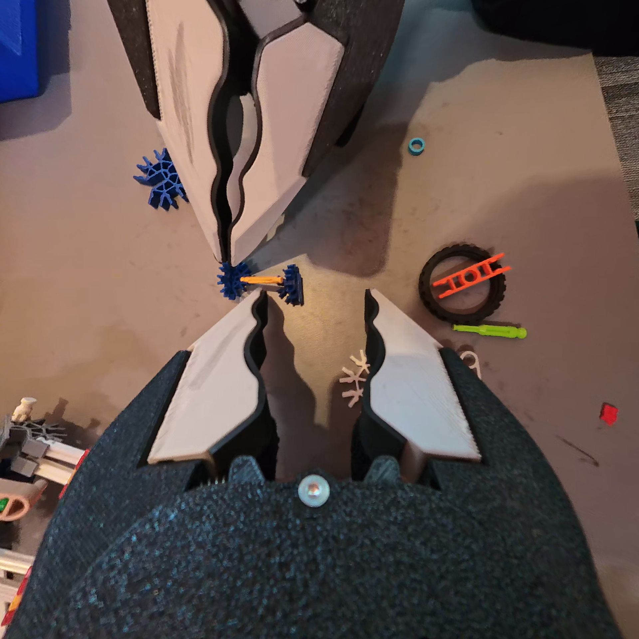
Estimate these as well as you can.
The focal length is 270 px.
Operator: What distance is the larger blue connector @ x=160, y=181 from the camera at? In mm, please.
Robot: About 170mm
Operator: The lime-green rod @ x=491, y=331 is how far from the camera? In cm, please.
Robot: About 14.5cm
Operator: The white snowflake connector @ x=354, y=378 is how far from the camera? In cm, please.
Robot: About 14.6cm
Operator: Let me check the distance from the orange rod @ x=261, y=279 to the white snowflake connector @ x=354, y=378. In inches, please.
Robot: About 3.0in
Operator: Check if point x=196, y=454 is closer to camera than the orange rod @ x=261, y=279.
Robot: Yep
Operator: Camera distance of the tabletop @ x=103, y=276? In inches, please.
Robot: About 6.5in
